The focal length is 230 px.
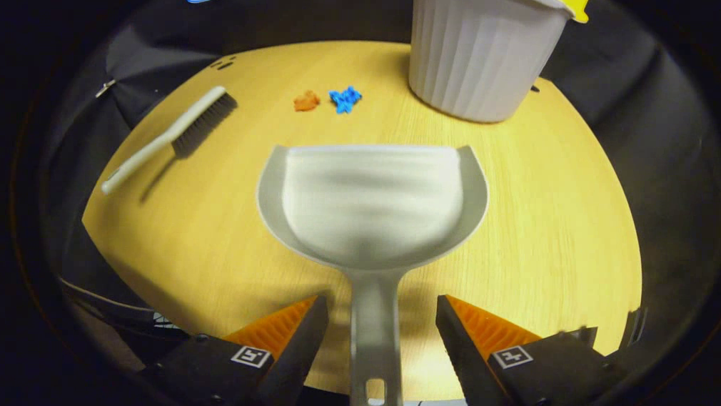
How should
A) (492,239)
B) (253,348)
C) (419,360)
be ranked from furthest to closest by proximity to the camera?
1. (492,239)
2. (419,360)
3. (253,348)

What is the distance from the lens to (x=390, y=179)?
0.225 m

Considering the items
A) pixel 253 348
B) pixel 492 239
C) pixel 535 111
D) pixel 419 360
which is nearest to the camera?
pixel 253 348

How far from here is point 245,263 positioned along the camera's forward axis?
195 millimetres

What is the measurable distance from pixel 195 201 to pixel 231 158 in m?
0.080

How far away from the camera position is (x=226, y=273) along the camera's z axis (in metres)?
0.190

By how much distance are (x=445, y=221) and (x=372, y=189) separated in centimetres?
7.8

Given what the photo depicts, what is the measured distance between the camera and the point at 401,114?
0.290m

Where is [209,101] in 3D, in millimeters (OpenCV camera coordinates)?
(-235, -172, 256)

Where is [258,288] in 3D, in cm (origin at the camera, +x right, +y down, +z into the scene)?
(-9.6, 8.9, 18.3)

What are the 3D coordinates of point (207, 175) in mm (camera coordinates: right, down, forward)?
(-203, -40, 249)

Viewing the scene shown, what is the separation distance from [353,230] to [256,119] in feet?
0.811

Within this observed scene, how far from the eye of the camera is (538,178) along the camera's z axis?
0.744ft

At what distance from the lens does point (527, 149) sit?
251mm

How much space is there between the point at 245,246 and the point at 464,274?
8.32 inches

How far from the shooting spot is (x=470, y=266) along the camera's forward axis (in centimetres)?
18.4

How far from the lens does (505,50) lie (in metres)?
0.152

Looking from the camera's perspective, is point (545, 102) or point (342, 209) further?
point (545, 102)

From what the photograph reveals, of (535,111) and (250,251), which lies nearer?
(250,251)

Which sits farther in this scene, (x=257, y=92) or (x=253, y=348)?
(x=257, y=92)

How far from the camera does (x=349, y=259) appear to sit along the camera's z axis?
19.0 centimetres

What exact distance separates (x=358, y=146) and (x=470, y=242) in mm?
158

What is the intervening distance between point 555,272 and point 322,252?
244 mm
